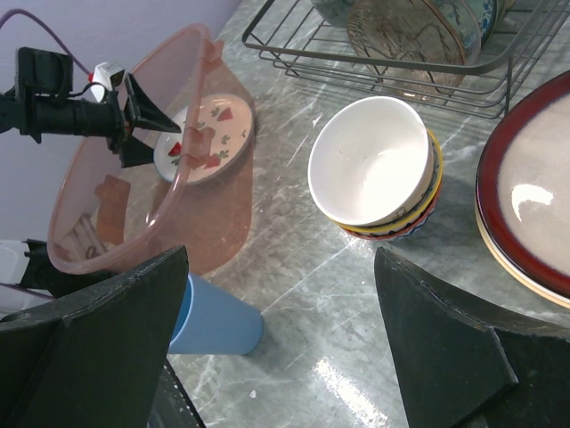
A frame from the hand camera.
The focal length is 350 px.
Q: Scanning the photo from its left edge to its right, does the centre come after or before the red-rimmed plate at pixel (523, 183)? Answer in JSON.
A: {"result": "before"}
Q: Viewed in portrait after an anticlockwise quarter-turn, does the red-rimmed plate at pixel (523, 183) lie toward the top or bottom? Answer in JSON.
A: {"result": "top"}
